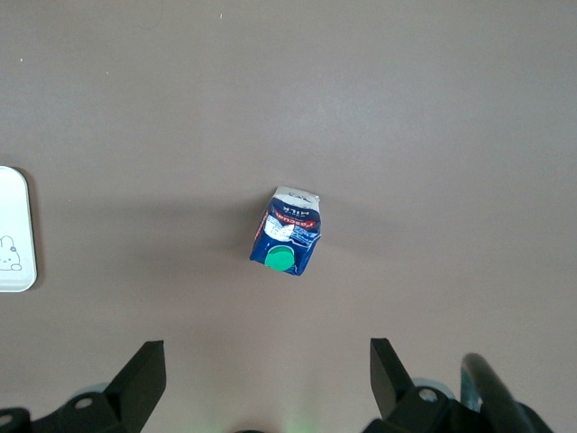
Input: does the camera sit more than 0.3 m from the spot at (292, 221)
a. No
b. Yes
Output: b
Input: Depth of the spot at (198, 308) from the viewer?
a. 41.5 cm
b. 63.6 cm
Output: b
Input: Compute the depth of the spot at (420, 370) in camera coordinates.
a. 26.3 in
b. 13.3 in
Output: a
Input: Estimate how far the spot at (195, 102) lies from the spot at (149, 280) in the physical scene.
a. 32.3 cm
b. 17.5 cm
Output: a
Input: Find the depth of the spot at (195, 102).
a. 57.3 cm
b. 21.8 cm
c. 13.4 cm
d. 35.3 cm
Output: a
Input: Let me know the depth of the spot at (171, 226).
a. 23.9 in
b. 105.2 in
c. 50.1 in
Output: a
